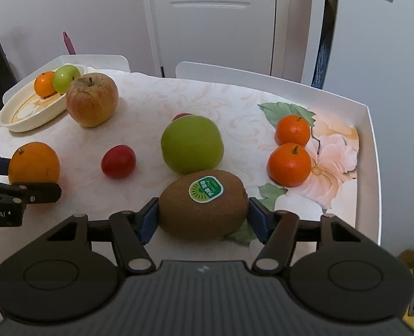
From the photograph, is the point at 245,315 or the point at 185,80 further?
the point at 185,80

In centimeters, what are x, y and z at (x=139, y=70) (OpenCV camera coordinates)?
(-45.1, -64.6, 128.7)

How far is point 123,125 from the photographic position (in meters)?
0.253

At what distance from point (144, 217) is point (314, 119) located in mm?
215

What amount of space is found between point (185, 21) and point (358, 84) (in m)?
1.147

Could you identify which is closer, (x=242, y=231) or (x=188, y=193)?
(x=188, y=193)

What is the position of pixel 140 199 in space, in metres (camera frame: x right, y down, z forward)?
(-0.058, 0.028, 0.183)

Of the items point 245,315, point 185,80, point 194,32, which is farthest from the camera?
point 194,32

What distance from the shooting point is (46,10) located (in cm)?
55.5

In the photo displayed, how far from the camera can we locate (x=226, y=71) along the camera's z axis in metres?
0.267

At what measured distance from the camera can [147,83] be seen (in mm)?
318

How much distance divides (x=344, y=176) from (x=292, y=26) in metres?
0.981

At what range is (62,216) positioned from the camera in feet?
0.553

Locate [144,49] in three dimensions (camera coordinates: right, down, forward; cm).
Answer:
(-41.7, -78.1, 124.8)

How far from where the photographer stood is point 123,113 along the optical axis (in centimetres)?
26.9

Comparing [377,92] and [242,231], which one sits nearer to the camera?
[242,231]

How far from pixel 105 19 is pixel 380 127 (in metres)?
1.267

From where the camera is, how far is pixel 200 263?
0.197 feet

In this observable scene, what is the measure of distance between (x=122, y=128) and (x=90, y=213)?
118mm

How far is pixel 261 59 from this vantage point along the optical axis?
104.1 cm

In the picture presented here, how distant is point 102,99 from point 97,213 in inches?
5.28

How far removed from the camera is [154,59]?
1.348 m

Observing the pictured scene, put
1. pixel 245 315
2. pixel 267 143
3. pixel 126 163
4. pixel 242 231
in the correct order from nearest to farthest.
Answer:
pixel 245 315
pixel 242 231
pixel 126 163
pixel 267 143
